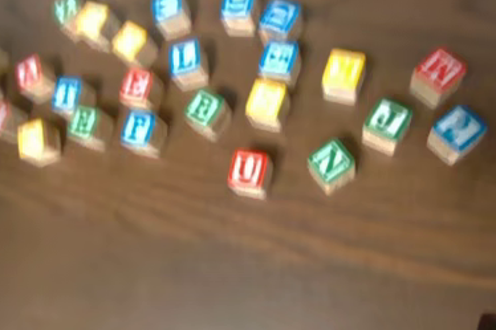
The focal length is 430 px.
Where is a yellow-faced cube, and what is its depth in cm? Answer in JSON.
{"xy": [346, 61], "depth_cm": 37.1}
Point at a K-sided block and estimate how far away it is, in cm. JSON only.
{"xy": [387, 121], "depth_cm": 34.9}
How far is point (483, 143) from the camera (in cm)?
35.5
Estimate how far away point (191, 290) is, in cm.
39.3
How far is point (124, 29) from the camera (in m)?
0.444
